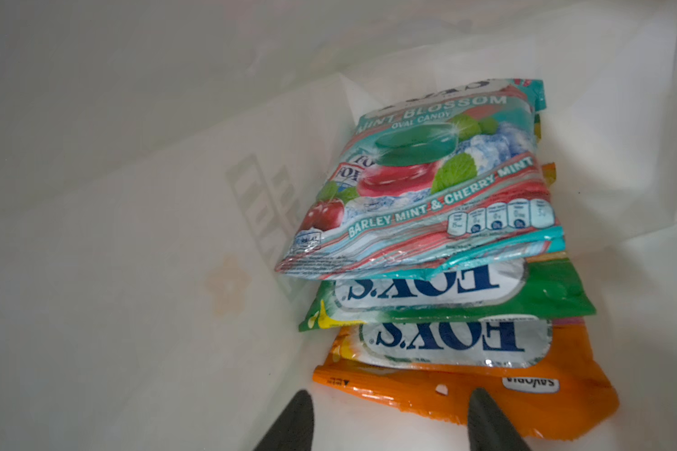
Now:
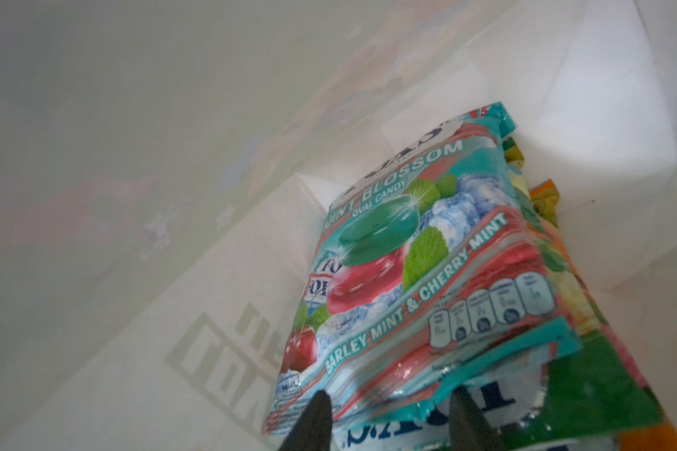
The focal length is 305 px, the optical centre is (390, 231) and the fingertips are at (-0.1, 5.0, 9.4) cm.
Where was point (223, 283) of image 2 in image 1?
[271, 138]
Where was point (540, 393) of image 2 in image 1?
[519, 284]
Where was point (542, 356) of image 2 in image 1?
[535, 250]
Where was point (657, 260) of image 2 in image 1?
[610, 248]
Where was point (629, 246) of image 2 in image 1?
[594, 233]
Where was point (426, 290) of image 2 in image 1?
[451, 197]
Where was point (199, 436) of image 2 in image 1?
[236, 247]
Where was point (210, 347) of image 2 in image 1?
[254, 183]
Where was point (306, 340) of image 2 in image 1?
[333, 209]
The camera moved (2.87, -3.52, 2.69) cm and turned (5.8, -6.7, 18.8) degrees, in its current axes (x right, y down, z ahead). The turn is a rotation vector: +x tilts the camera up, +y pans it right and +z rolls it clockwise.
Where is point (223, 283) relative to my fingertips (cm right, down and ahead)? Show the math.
Match in image 1: (271, 138)
Lens distortion: small, but non-square pixels can throw off triangulation
Depth by eye: about 15.5 cm
Right of the camera = (x - centre x) * depth / focal length = (223 - 390) * 15.5 / 305 = -8.5 cm
Down from the camera = (y - centre y) * depth / focal length = (283 - 231) * 15.5 / 305 = 2.6 cm
Offset = (right, down, depth) - fingertips = (-8.5, 2.6, 15.5) - (-0.1, 5.0, 9.4) = (-8.4, -2.4, 6.1) cm
Between the fingers? no
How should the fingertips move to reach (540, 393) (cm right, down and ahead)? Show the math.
Match in image 1: (519, 284)
Lens distortion: small
Without the rotation = (519, 284) rotated by (-5.8, 6.7, -18.8) degrees = (582, 266)
Parallax in y = 266 - 393 = -127 px
Pixels from centre = 266 - 231 = 35 px
Depth = (focal length * move down - pixels from centre * move ahead) / parallax = (305 * (-3.52) - 35 * 2.69) / (-127) = (-1073.6 - 94.15) / (-127) = -1167.75 / (-127) = 9.2 cm
Right of the camera: about 4.5 cm
Down from the camera: about 4.5 cm
Offset = (right, down, depth) - fingertips = (4.5, 4.5, 9.2) - (-0.1, 5.0, 9.4) = (4.6, -0.5, -0.2) cm
Between the fingers? maybe
